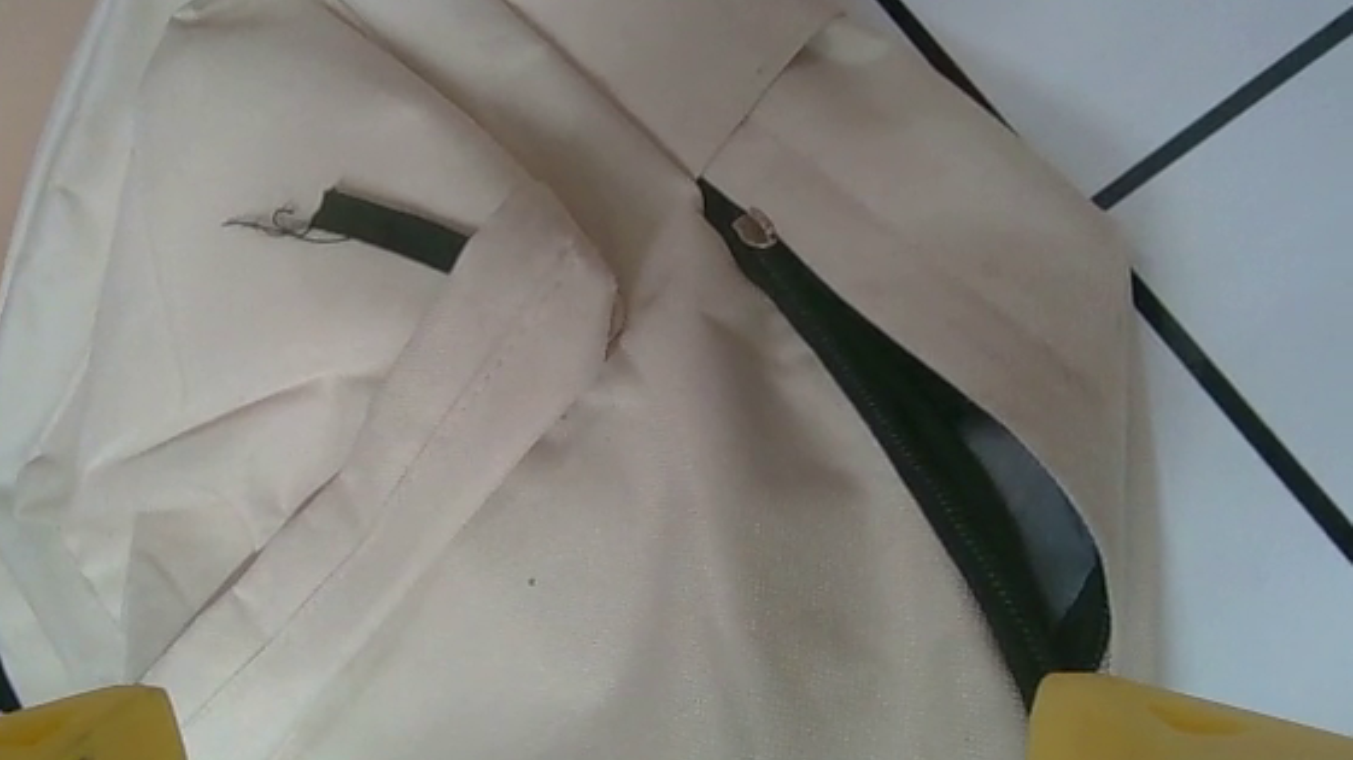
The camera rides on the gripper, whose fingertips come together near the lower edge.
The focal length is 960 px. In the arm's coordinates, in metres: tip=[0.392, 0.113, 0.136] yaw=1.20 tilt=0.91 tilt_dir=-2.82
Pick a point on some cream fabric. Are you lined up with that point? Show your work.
Cream fabric: at (534, 708)
Where the gripper would land, going straight down: (945, 653)
Gap right in the image ≈ -0.089 m
Gap up in the image ≈ -0.014 m
Image right, in the arm's axes = (cos(yaw), sin(yaw)) = (cos(1.20), sin(1.20)) = (0.362, 0.932)
Image up, in the arm's axes = (-sin(yaw), cos(yaw)) = (-0.932, 0.362)
Move = gap right · image right + gap up · image up = -0.089 · (0.362, 0.932) + (-0.014) · (-0.932, 0.362) = (-0.019, -0.088) m
Target = tip + move = (0.392, 0.113) + (-0.019, -0.088) = (0.373, 0.025) m
Length of the move = √((-0.019)² + (-0.088)²) = 0.090 m
Lined up (within 0.02 m)? 0.090 ≥ 0.02, so no
